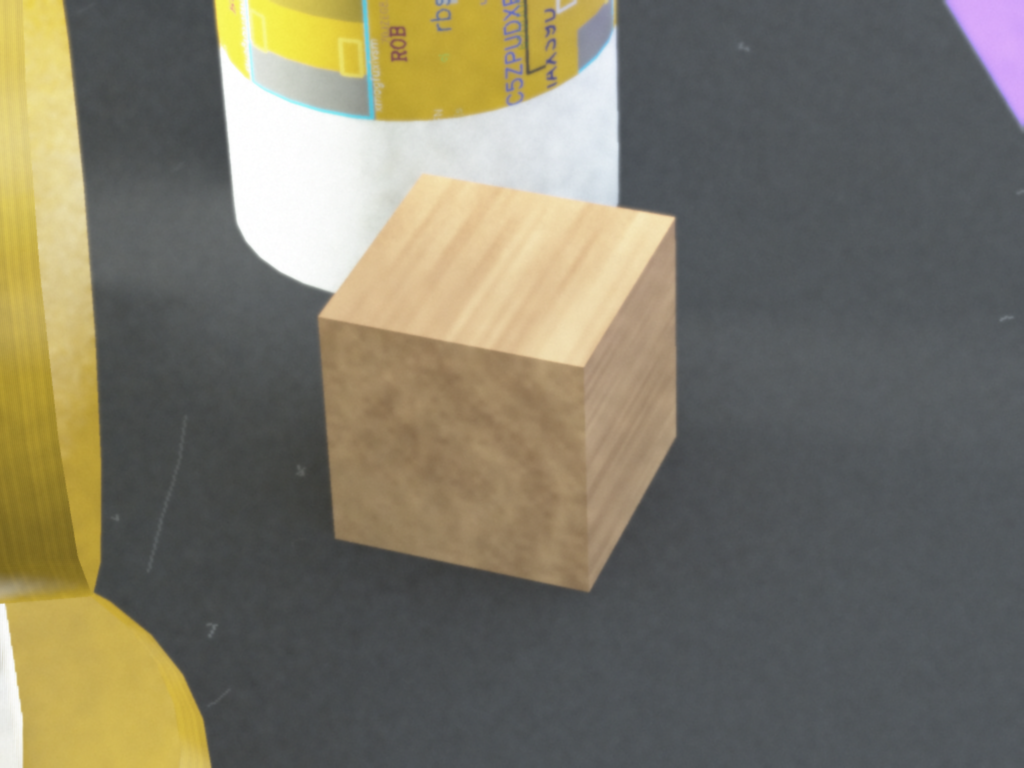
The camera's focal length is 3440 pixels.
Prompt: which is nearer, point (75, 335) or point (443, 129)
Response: point (75, 335)

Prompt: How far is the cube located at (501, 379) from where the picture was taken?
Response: approximately 0.560 m

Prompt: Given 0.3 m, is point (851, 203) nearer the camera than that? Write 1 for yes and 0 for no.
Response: 0

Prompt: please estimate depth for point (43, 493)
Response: approximately 0.412 m

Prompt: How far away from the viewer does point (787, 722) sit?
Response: approximately 0.551 m

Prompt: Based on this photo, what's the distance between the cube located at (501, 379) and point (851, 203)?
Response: approximately 0.138 m

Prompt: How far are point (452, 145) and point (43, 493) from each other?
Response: approximately 0.232 m

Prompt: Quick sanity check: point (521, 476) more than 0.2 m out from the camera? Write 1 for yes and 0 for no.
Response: 1

